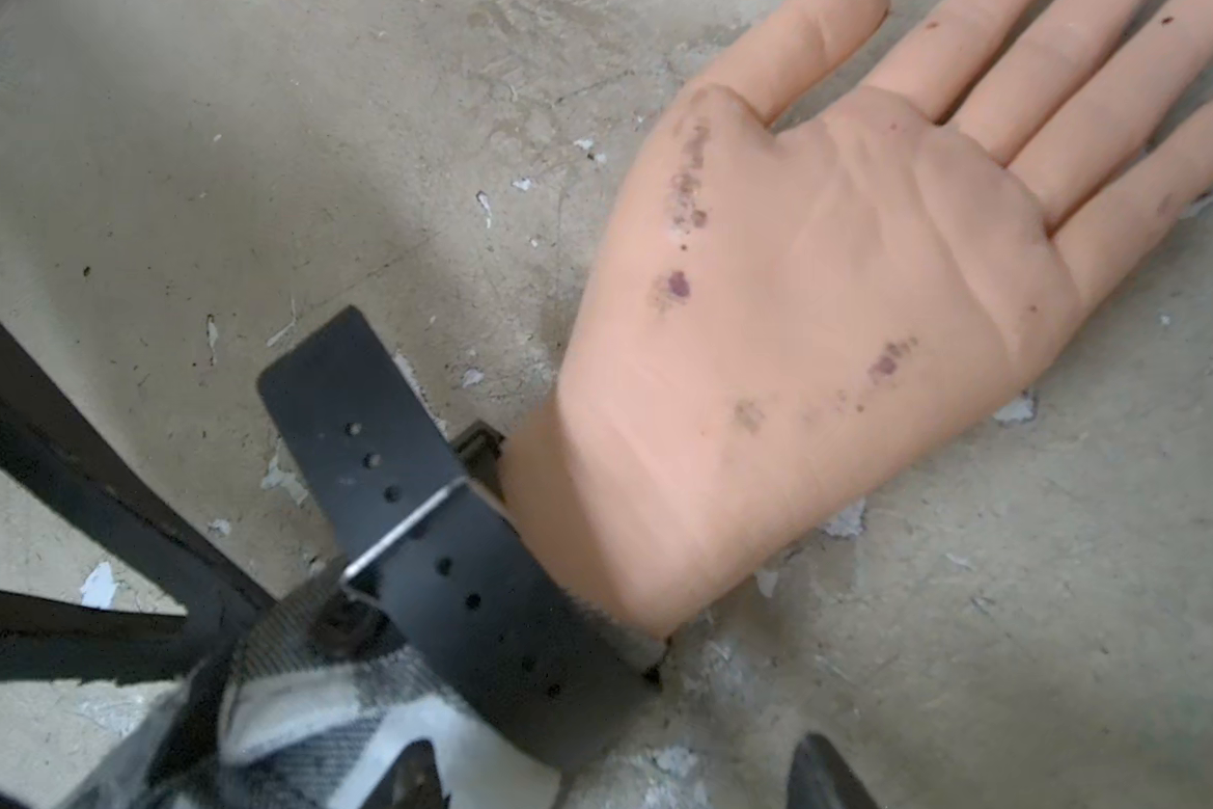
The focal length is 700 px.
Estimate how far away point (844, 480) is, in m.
0.121
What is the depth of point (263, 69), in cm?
24.1
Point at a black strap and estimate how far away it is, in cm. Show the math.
Location: (505, 638)
Edge pixels: (281, 360), (599, 752)
Size in pixels = √((599 − 281)² + (752 − 360)²) = 505 px
Actual size ≈ 7.7 cm
Distance = focal length × actual size / size in pixels = 700 × 7.7 / 505 = 10.7 cm
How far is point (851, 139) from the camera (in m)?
0.140
